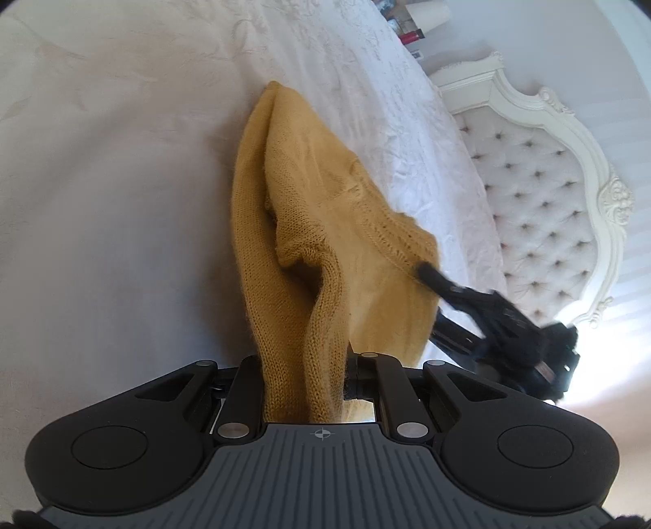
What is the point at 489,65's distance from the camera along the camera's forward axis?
3.723ft

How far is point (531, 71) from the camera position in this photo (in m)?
1.06

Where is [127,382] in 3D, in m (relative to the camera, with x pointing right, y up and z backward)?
(-0.072, -0.040, -0.090)

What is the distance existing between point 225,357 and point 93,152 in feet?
0.35

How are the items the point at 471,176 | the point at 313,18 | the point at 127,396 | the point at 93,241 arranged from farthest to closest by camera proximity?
the point at 471,176 → the point at 313,18 → the point at 93,241 → the point at 127,396

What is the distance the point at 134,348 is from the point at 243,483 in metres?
0.08

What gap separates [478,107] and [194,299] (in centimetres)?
167.0

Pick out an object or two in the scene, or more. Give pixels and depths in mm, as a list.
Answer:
- tufted headboard [541,204]: 1201 mm

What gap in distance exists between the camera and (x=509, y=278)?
1.37m

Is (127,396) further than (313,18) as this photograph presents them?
No

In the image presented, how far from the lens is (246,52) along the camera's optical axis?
0.537ft

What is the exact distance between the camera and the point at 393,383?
0.273ft

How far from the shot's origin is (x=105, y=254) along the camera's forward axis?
9.1 cm

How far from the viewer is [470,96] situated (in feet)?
4.10

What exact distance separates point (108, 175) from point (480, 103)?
1.69 metres

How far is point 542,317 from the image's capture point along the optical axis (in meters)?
1.32

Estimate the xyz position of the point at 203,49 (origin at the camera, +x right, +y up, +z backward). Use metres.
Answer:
(-0.069, 0.131, -0.131)

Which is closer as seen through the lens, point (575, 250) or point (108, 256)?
point (108, 256)
